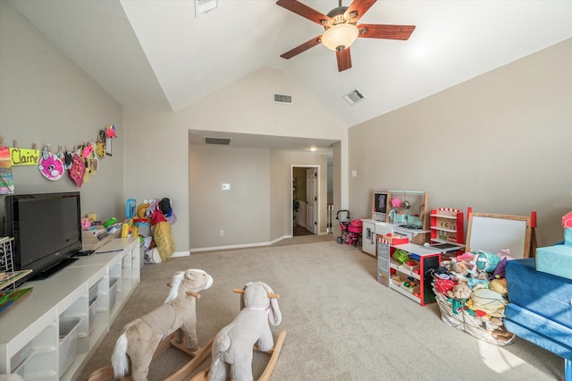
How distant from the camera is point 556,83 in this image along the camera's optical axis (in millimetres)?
1895

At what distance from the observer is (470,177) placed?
2.53 meters

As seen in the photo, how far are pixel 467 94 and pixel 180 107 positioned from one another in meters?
3.99

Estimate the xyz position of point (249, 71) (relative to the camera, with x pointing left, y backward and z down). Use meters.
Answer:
(0.64, -3.80, -2.08)

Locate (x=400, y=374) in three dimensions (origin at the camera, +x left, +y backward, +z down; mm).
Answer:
(-711, -1338, 1137)

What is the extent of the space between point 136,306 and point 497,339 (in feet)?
9.92

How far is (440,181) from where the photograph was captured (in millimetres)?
2859

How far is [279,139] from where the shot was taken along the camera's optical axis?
14.5ft

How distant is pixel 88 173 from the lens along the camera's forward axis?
2381 mm

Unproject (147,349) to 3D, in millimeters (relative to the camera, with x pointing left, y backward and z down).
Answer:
(725, -1127, 827)

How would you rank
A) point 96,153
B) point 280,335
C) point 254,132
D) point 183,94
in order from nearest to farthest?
point 280,335 → point 96,153 → point 183,94 → point 254,132

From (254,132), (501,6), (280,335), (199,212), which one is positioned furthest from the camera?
(199,212)

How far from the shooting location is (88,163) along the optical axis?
2.35 metres

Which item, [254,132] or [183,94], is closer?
[183,94]

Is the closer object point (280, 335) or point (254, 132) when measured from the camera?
point (280, 335)

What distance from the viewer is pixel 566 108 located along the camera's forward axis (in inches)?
72.6

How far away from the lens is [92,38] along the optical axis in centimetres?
177

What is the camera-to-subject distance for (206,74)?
3023 millimetres

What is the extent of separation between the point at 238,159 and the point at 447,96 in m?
4.00

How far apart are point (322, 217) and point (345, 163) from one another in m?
2.33

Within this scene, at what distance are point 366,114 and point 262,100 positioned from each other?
1.92m

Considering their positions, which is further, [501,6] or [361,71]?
[361,71]

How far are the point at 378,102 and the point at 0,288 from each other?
14.1ft
